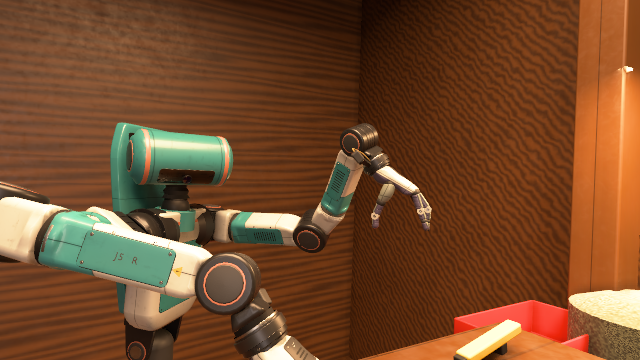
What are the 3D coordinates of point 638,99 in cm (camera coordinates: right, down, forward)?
(107.2, -27.1, 132.1)

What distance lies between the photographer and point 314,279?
9.105ft

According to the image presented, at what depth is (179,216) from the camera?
981 millimetres

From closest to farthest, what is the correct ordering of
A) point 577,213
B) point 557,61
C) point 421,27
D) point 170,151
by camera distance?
point 170,151 → point 577,213 → point 557,61 → point 421,27

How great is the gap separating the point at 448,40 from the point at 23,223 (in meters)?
2.260

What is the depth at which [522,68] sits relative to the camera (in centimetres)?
186.8

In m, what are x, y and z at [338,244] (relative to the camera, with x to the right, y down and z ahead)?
(0.136, 0.473, 2.879)

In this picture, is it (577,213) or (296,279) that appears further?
(296,279)

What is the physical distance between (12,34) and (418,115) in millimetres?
2158

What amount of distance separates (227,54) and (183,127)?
1.745ft

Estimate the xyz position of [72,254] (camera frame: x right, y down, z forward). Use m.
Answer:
(-0.280, 0.084, 0.443)

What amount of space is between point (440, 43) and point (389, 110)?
539 millimetres

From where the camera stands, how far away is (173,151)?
0.922m

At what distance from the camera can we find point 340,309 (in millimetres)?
2901

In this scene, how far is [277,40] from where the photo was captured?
8.472 feet

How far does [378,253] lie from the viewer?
270.2 centimetres

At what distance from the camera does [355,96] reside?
115.41 inches

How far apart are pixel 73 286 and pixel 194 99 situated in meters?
1.182

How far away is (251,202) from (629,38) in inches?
78.47

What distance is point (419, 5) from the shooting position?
8.031ft

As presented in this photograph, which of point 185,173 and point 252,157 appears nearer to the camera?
point 185,173

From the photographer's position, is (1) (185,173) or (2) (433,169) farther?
(2) (433,169)

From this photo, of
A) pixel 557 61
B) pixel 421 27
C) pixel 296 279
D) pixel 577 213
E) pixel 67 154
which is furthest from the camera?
pixel 296 279
